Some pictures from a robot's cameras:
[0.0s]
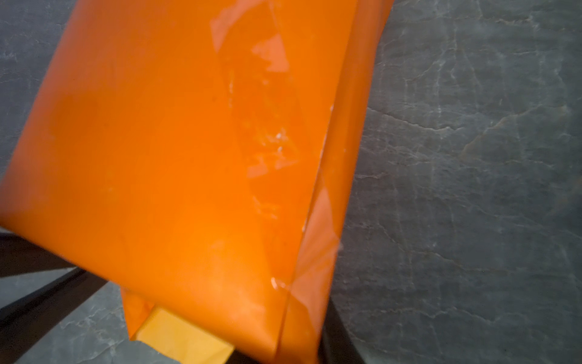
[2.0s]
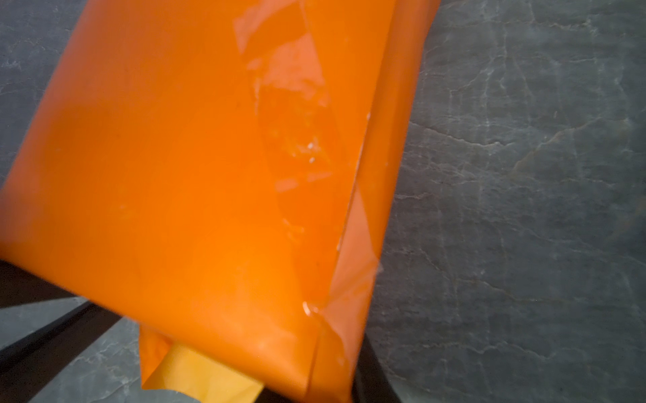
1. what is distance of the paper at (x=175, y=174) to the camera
0.056 metres
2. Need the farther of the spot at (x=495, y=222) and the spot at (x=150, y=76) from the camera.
the spot at (x=495, y=222)
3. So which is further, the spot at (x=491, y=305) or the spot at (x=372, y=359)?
the spot at (x=491, y=305)
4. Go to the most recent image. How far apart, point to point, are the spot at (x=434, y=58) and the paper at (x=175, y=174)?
0.157 metres
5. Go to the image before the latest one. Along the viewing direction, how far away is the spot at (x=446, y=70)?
0.134 metres
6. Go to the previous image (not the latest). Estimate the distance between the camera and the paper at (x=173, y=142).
0.058 metres
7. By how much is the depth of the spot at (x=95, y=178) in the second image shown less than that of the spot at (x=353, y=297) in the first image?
0.057 metres
